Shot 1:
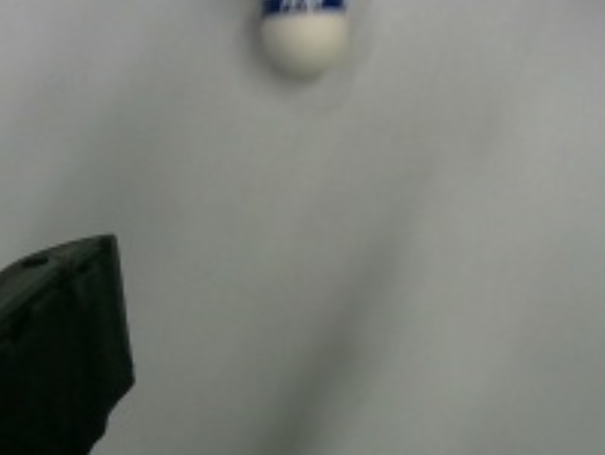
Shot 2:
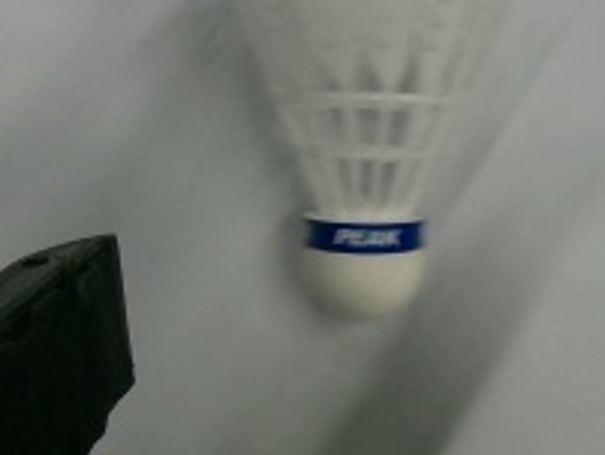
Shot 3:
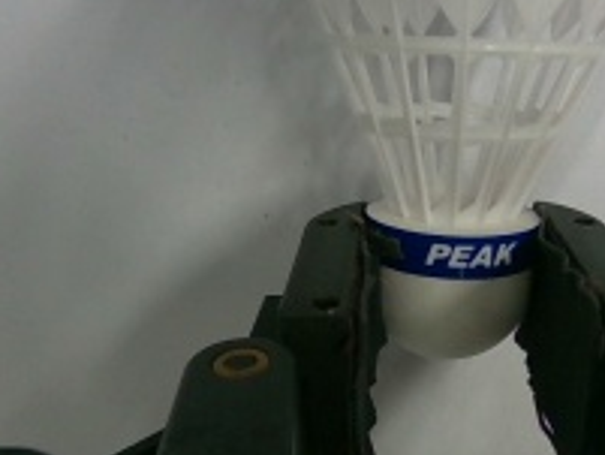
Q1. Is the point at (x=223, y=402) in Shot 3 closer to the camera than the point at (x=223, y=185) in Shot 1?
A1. Yes

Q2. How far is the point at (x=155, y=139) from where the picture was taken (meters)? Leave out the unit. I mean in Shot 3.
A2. 0.118

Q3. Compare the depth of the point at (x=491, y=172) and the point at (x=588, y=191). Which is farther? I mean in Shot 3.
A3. point at (x=588, y=191)

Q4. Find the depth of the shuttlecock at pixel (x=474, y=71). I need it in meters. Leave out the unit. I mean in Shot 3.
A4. 0.067

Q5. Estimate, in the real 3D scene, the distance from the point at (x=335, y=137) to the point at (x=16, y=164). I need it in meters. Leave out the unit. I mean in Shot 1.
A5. 0.098

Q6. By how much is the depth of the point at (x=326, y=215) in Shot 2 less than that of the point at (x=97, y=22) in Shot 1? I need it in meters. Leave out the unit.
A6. 0.082

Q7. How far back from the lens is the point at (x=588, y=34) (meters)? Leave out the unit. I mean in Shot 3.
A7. 0.065

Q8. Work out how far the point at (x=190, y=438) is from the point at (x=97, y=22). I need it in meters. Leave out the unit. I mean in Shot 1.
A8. 0.132

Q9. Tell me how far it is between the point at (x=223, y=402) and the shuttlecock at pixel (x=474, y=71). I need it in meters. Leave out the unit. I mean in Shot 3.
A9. 0.042

